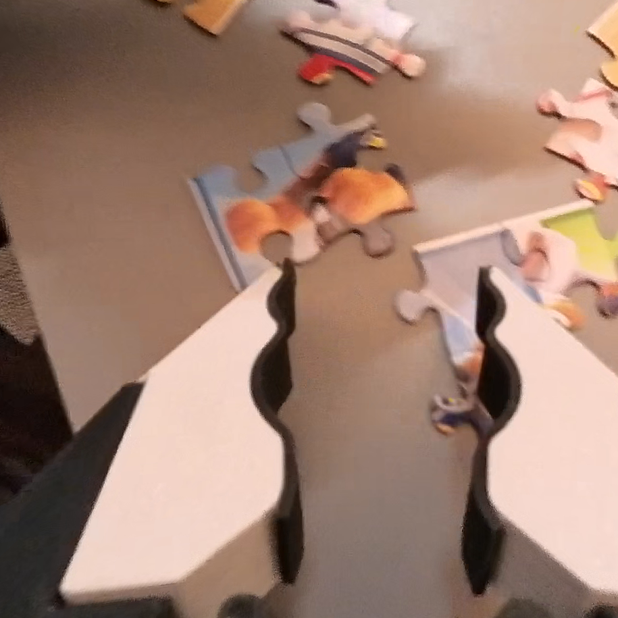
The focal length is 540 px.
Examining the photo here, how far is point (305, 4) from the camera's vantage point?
0.678 feet

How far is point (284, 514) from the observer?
7.2 centimetres

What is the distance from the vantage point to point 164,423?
0.088m

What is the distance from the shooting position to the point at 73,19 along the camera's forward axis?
0.214 m

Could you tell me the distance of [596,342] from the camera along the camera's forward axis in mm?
166

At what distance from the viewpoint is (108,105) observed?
204 mm

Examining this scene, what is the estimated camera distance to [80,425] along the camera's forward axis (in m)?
0.178

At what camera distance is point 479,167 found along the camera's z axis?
18.6 cm

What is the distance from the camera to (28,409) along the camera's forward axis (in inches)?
10.61
